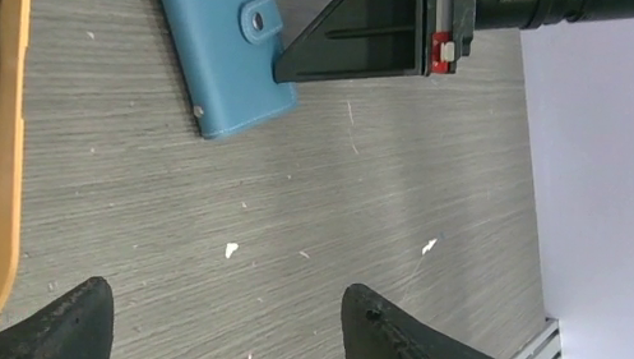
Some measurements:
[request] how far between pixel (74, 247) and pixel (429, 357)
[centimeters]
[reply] 18.3 centimeters
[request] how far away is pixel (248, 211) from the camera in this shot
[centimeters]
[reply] 31.6 centimeters
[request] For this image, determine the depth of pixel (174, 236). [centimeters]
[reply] 27.1 centimeters
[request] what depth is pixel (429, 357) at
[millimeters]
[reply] 93 millimeters
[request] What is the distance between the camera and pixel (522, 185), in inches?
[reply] 26.7 inches
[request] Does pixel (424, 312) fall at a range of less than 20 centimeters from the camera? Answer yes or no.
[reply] No
